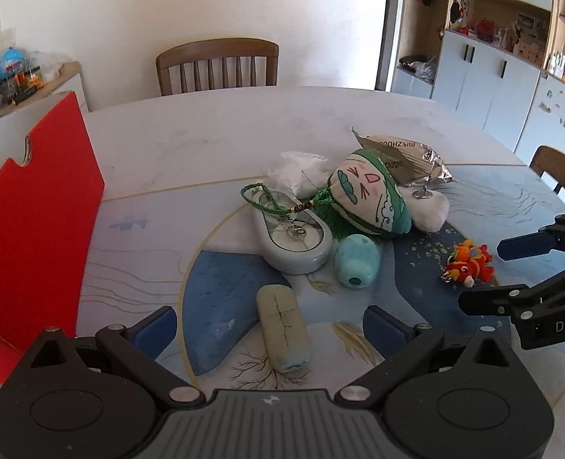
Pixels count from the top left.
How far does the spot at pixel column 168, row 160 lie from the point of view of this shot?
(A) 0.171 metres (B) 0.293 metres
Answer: (B)
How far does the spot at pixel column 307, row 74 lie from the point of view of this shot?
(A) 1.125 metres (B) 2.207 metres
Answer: (A)
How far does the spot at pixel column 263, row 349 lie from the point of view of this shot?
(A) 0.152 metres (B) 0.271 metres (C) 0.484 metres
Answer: (A)
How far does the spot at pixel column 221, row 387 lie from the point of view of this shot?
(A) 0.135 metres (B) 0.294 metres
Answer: (A)
